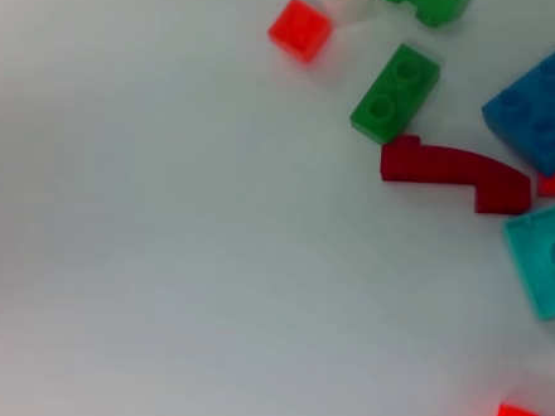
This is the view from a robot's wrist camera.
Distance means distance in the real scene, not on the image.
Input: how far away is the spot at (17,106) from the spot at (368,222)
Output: About 5.4 inches.
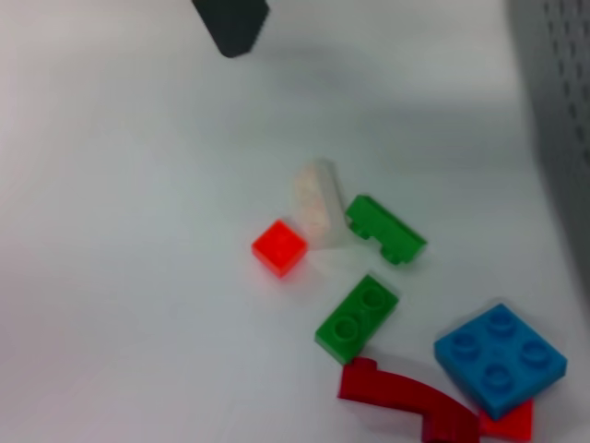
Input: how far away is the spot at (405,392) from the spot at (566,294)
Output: About 3.1 inches.
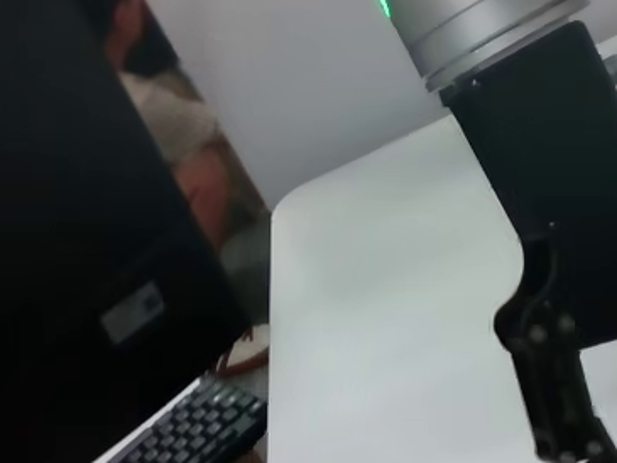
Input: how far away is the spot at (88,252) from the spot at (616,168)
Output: About 20.1 inches.
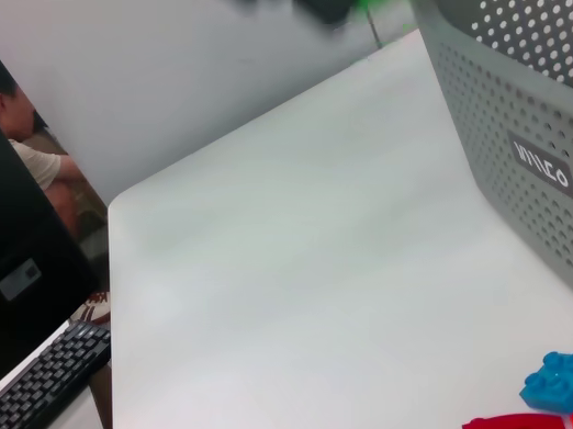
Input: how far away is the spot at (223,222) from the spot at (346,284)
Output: About 7.2 inches.
